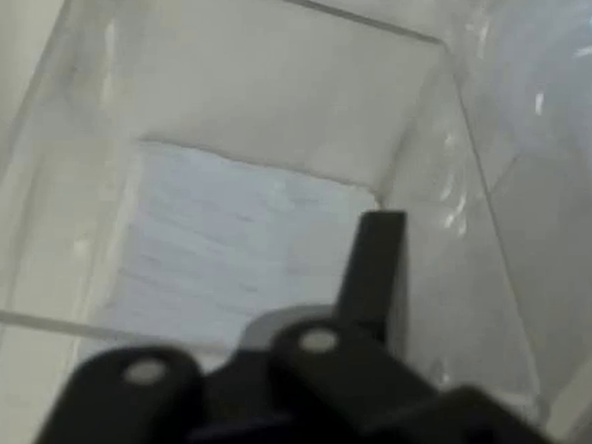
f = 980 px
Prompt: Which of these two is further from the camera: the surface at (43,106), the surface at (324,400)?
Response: The surface at (43,106).

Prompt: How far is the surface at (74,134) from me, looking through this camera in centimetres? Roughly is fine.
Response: 33 centimetres.

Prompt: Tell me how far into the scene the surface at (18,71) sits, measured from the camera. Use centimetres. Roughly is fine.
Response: 32 centimetres.

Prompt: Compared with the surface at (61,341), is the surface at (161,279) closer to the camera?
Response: Yep.

